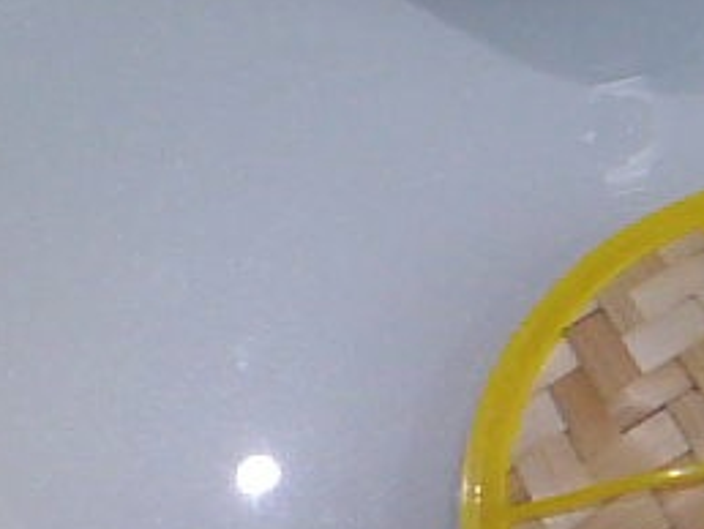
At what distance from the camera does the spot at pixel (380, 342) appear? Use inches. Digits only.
17.1
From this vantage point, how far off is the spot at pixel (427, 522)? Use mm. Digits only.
392
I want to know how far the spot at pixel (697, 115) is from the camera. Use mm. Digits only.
463
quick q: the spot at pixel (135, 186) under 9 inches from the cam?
No.
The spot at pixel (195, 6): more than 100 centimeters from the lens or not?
No.
